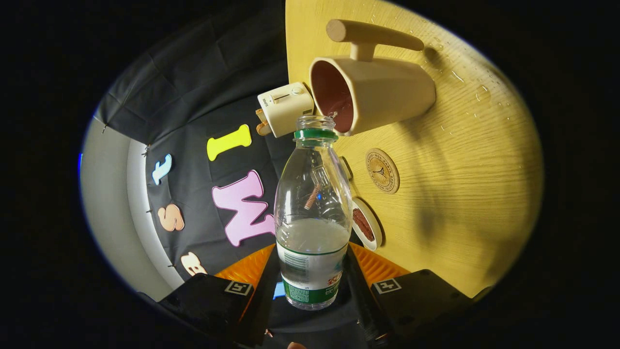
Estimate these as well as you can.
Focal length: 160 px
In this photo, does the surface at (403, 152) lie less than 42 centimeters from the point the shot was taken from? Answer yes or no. yes
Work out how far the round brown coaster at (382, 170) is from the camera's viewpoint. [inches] 11.3 inches
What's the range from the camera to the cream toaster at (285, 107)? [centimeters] 40.4 centimeters
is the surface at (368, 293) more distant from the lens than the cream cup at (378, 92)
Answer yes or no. no
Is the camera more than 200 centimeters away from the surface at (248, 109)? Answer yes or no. no
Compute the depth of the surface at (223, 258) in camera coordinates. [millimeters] 621 millimeters
